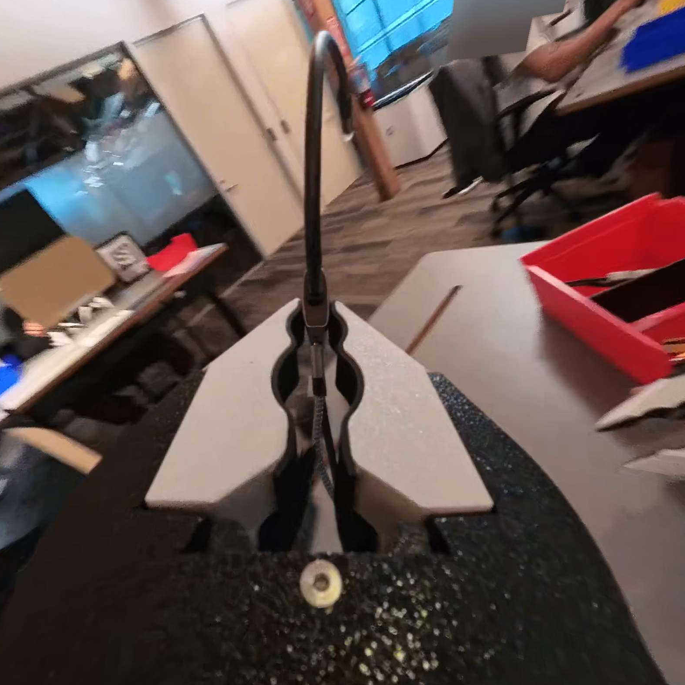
the spot at (269, 201) distance from viewpoint (m): 4.33
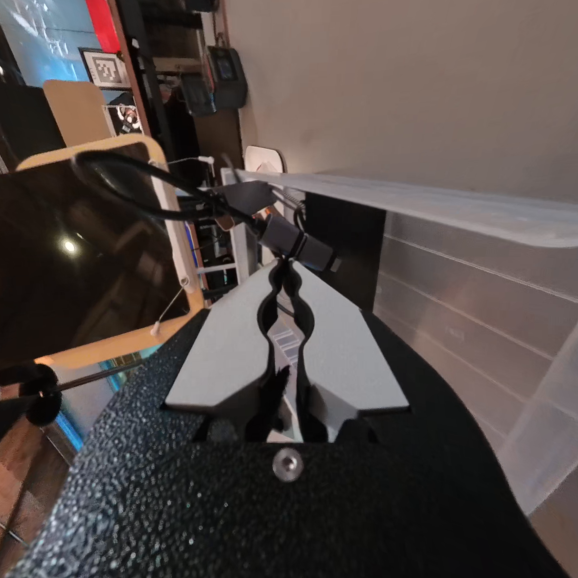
the grey USB hub at (297, 243) distance from viewpoint (m): 0.15
